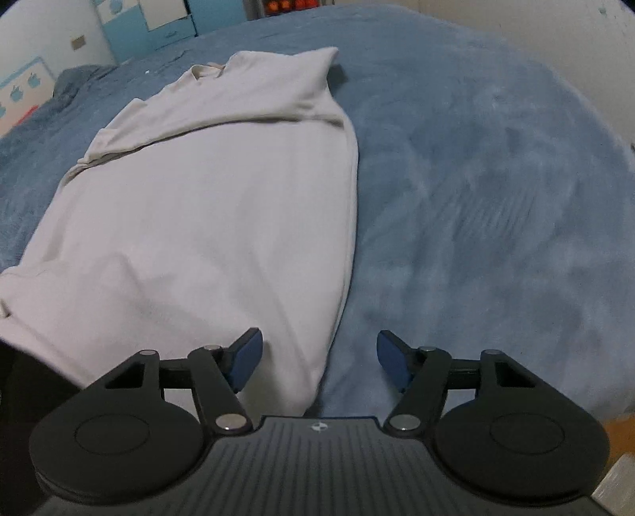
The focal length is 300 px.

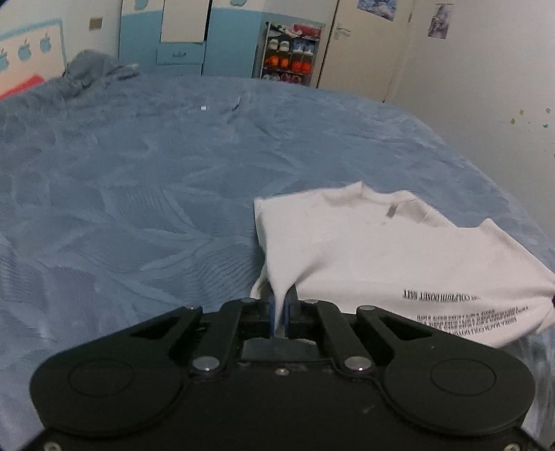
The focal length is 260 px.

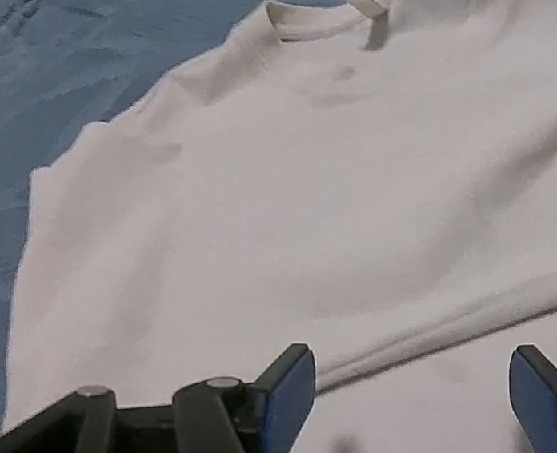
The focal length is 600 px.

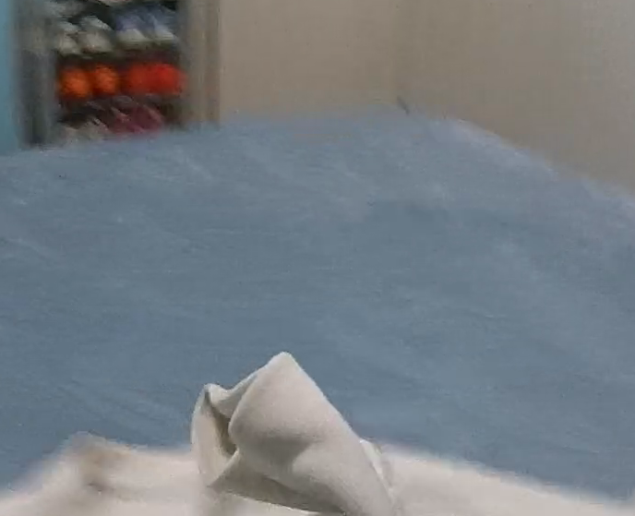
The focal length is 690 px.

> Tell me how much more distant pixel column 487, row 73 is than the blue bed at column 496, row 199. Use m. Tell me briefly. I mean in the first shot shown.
Approximately 0.112 m.
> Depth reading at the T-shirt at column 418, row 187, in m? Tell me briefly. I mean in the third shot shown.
The T-shirt at column 418, row 187 sits about 0.256 m away.
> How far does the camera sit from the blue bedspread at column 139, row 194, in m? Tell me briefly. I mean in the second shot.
The depth is 0.399 m.
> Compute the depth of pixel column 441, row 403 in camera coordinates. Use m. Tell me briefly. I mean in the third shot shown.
0.184 m.
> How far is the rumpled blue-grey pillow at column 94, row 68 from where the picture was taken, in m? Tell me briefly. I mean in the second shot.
That's 0.697 m.
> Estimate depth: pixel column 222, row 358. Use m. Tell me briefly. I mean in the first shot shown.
The camera is 0.094 m from pixel column 222, row 358.
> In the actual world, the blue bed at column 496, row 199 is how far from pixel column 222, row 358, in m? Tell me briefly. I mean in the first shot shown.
About 0.222 m, straight-line.
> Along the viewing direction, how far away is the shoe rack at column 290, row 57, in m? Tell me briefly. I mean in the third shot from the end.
Looks like 1.977 m.
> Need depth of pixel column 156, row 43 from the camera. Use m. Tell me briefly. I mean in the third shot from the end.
Looks like 1.455 m.
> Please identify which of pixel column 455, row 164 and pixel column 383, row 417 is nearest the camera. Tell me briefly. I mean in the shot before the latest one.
Pixel column 383, row 417 is closest.
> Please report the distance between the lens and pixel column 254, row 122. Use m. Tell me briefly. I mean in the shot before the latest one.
The camera is 0.328 m from pixel column 254, row 122.
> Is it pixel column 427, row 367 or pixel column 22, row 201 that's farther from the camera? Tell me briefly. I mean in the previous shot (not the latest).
Pixel column 22, row 201 is the more distant one.
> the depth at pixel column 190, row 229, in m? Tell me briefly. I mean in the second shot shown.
About 0.365 m.
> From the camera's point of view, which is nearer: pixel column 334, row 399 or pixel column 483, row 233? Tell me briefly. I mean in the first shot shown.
Pixel column 334, row 399 is closer.
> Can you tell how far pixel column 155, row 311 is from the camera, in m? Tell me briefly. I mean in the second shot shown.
About 0.259 m.
